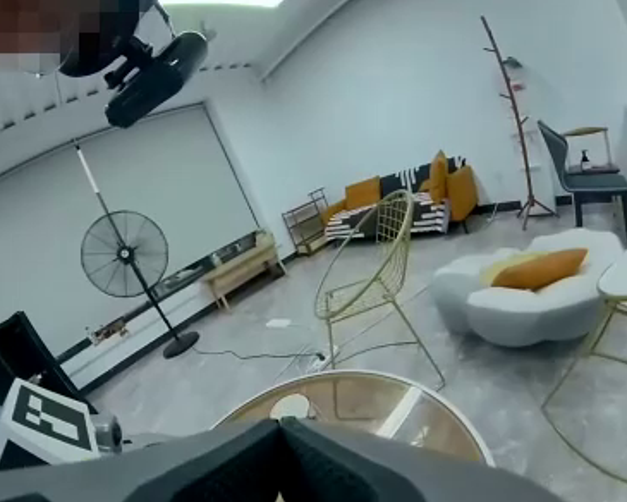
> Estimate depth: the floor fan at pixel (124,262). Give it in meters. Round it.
1.95 meters
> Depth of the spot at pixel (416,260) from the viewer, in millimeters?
2168 millimeters
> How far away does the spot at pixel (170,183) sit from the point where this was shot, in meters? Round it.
2.91 meters
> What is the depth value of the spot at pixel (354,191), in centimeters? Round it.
349 centimeters
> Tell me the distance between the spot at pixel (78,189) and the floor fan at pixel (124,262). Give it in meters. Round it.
1.22 meters
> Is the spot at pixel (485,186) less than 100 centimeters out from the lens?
No
